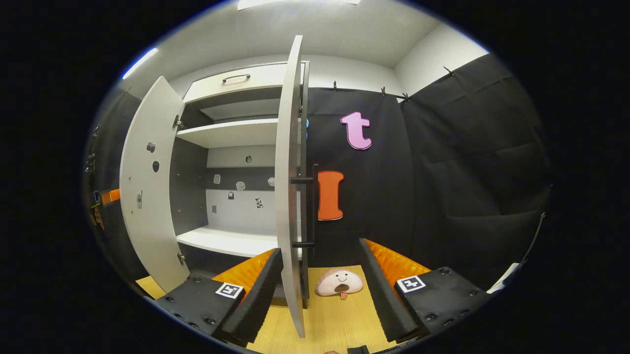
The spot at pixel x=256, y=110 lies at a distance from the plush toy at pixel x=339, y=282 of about 79 cm.
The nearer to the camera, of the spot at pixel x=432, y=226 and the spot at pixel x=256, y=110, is the spot at pixel x=256, y=110.
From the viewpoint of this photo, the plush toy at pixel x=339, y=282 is 46 cm away.
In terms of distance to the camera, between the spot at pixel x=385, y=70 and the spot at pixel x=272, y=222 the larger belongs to the spot at pixel x=385, y=70.
